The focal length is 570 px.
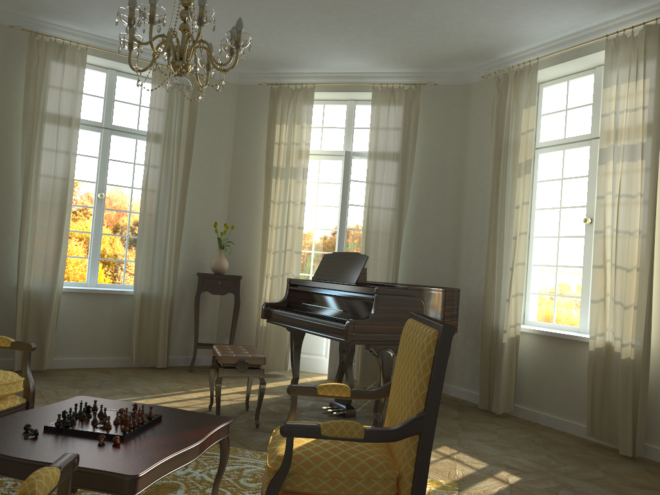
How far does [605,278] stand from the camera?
15.5 feet

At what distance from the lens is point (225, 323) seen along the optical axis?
700 centimetres

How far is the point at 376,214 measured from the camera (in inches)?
254

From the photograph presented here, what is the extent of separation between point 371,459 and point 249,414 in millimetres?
2880

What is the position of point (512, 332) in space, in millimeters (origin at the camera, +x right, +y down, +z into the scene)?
(1730, 808, 5411)

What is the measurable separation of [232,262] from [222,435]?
441cm

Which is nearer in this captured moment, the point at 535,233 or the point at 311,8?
the point at 311,8

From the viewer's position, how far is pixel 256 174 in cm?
702

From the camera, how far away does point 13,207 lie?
19.2ft

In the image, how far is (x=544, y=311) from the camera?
5.74 m

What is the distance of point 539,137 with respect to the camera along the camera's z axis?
5.96 metres

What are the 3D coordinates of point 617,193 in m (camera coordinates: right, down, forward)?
(2.35, -0.45, 4.69)

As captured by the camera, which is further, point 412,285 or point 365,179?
point 365,179

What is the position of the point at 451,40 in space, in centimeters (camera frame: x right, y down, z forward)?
(119, -203, 560)

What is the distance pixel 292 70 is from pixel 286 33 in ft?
3.50

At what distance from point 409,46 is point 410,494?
480 centimetres

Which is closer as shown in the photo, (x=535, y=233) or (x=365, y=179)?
(x=535, y=233)

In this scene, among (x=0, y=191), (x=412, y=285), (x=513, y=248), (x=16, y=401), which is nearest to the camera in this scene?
(x=16, y=401)

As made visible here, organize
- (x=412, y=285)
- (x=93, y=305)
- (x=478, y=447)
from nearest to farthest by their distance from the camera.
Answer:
(x=478, y=447), (x=412, y=285), (x=93, y=305)

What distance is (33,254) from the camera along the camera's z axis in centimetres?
586

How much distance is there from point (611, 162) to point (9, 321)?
592cm

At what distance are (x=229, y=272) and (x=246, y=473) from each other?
382 cm

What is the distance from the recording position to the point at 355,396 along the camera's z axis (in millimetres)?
2706
